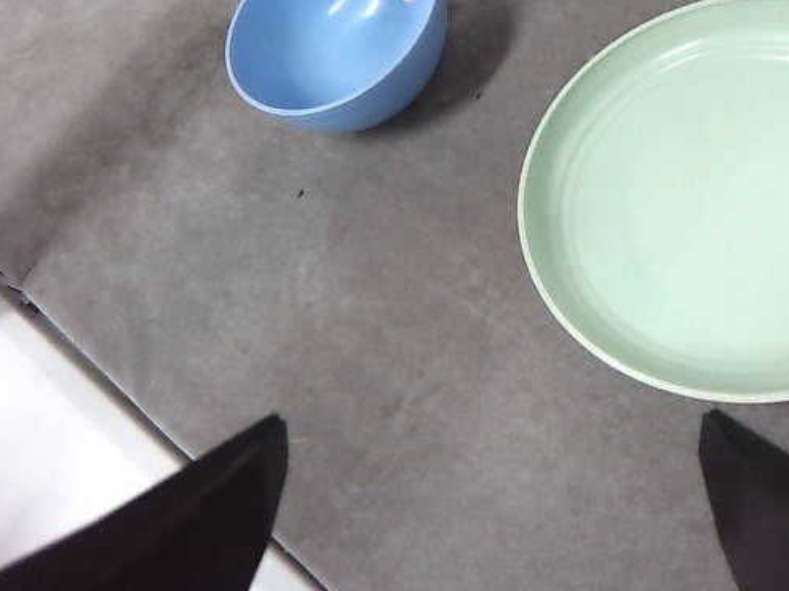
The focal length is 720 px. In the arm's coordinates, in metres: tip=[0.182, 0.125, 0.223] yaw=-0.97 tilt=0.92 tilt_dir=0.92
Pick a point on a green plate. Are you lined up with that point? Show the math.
Green plate: at (756, 186)
Going straight down, the gripper lands at: (680, 559)
Error right in the picture ~ 0.054 m
Error up in the picture ~ 0.159 m
Picture right, in the arm's axes = (cos(yaw), sin(yaw)) = (cos(-0.97), sin(-0.97)) = (0.565, -0.825)
Picture up, in the arm's axes = (-sin(yaw), cos(yaw)) = (0.825, 0.565)
Move = error right * picture right + error up * picture up = 0.054 * (0.565, -0.825) + 0.159 * (0.825, 0.565) = (0.162, 0.045) m
Goal = tip + move = (0.182, 0.125) + (0.162, 0.045) = (0.344, 0.170) m
Distance to move = sqrt(0.162**2 + 0.045**2) = 0.168 m
Lined up (within 0.02 m)? 0.168 >= 0.02, so no
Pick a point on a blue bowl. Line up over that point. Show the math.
Blue bowl: at (337, 32)
Going straight down, the gripper lands at: (680, 559)
Error right in the picture ~ -0.180 m
Error up in the picture ~ 0.322 m
Picture right, in the arm's axes = (cos(yaw), sin(yaw)) = (cos(-0.97), sin(-0.97)) = (0.565, -0.825)
Picture up, in the arm's axes = (-sin(yaw), cos(yaw)) = (0.825, 0.565)
Move = error right * picture right + error up * picture up = -0.180 * (0.565, -0.825) + 0.322 * (0.825, 0.565) = (0.164, 0.330) m
Goal = tip + move = (0.182, 0.125) + (0.164, 0.330) = (0.346, 0.455) m
Distance to move = sqrt(0.164**2 + 0.330**2) = 0.369 m
Lined up already (within 0.02 m)? 0.369 >= 0.02, so no
